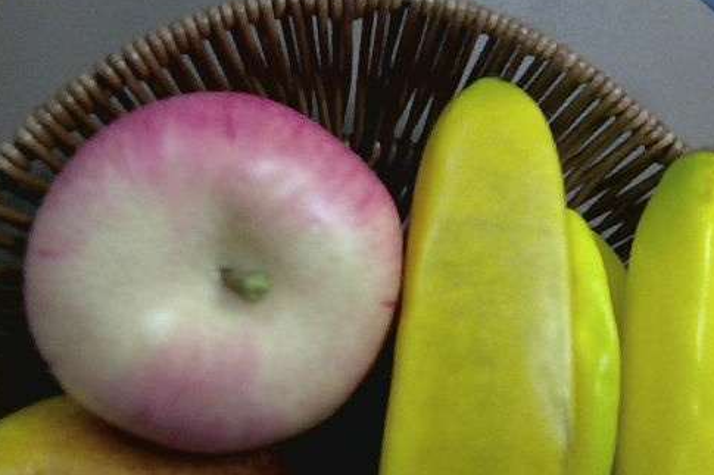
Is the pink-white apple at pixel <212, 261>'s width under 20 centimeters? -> Yes
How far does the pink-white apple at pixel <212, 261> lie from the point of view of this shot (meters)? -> About 0.13 meters
